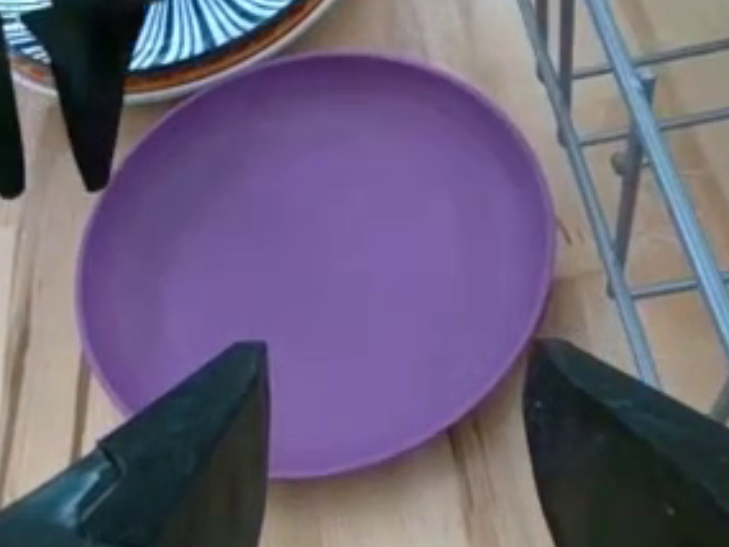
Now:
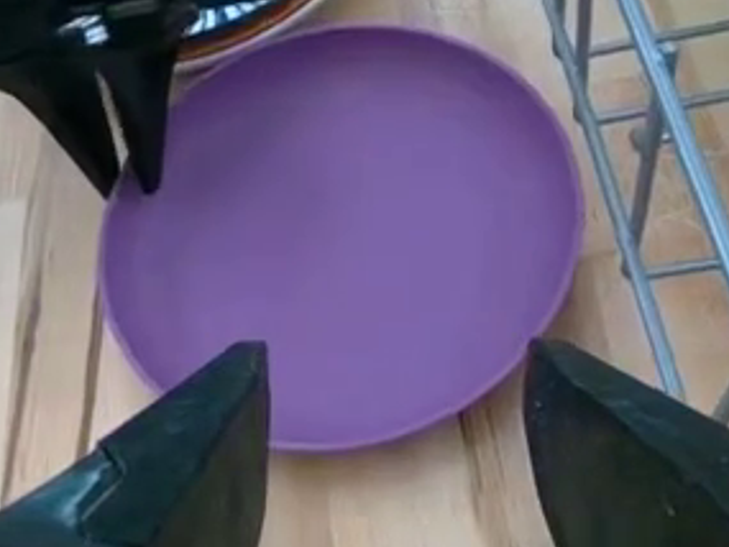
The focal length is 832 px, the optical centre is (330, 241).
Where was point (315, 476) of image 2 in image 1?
[305, 501]
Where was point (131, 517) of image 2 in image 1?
on the gripper
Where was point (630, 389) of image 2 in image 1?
on the gripper
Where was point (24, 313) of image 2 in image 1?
[14, 338]
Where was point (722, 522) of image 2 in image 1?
on the gripper
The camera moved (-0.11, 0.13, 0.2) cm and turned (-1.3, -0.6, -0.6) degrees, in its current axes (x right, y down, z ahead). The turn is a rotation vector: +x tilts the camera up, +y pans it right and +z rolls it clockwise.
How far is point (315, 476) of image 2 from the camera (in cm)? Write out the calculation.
In image 1: (305, 501)
Lens distortion: small
Corrected for the turn = (305, 501) rotated by (1.3, 0.6, 0.6) degrees = (311, 480)
Parallax in x = 311 - 315 = -4 px, too small to triangulate
Depth ≈ 30.5 cm
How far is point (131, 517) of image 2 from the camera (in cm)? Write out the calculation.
In image 1: it moves with the camera, so can't triangulate
Depth ≈ 6.2 cm
